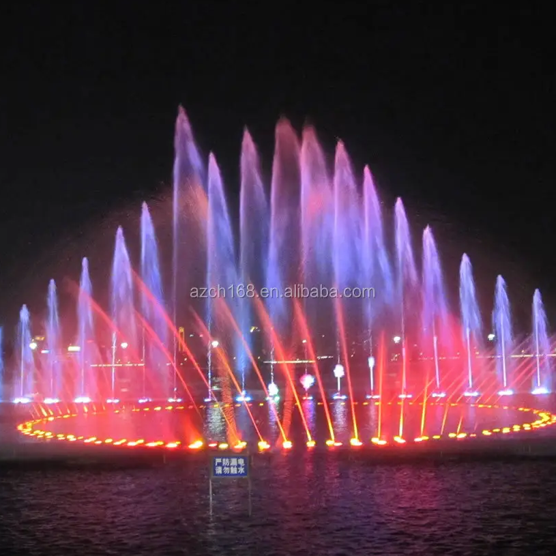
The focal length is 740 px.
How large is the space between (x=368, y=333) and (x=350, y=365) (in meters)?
2.71

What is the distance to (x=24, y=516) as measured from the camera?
29.4 feet

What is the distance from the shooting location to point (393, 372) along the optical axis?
48.8 metres

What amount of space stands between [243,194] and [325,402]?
8.85 metres

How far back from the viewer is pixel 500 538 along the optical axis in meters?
7.51

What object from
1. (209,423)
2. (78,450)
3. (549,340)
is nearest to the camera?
(78,450)

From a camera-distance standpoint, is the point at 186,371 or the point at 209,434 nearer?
the point at 209,434

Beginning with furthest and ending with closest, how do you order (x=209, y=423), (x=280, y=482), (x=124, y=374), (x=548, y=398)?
(x=124, y=374) → (x=548, y=398) → (x=209, y=423) → (x=280, y=482)

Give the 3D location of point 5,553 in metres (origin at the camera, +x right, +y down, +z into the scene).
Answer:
(-2.66, 2.69, 7.22)

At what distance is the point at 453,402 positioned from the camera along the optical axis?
27620 millimetres

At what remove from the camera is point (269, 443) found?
15195 mm

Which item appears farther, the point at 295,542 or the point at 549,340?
the point at 549,340

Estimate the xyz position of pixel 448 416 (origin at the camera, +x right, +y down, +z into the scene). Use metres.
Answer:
(4.85, 3.94, 21.03)

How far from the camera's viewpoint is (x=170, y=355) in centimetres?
4178

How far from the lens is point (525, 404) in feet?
83.2

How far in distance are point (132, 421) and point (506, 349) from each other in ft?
91.4

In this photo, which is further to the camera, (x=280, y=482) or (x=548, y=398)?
(x=548, y=398)

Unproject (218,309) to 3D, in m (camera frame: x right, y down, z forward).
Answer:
(-3.16, 1.67, 39.50)

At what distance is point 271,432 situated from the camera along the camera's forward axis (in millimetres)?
17582

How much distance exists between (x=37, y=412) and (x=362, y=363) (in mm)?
29759

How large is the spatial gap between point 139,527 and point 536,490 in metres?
5.40

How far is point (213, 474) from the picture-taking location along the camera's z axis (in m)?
7.99

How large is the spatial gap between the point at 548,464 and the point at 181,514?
6503mm
